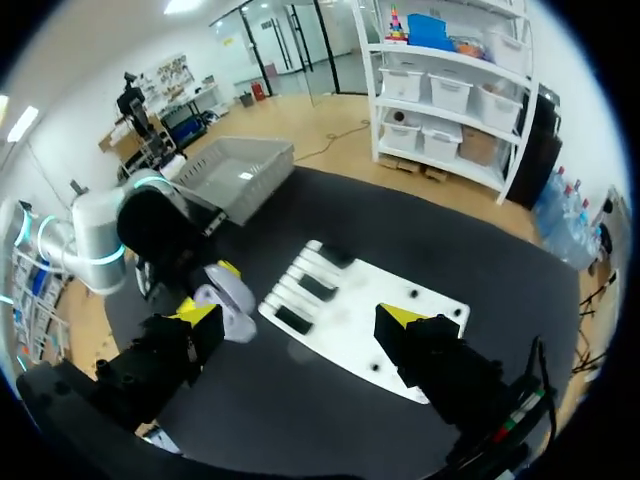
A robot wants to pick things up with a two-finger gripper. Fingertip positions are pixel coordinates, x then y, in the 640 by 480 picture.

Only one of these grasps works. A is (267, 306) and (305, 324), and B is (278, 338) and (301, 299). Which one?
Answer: B

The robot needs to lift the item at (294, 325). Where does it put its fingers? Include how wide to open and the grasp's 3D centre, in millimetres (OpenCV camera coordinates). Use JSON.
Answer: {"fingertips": [[286, 333], [303, 311]], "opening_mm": 42, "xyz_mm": [-18, 130, 289]}

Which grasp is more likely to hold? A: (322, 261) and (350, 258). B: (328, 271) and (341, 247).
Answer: B

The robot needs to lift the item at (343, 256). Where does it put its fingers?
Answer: [[320, 272], [352, 247]]

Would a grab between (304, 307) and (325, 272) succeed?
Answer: Yes

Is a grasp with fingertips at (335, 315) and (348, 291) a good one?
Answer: No

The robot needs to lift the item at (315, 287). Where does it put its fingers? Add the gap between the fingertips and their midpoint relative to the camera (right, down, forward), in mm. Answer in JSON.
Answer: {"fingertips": [[310, 302], [325, 279]], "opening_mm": 42, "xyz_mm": [16, 87, 312]}

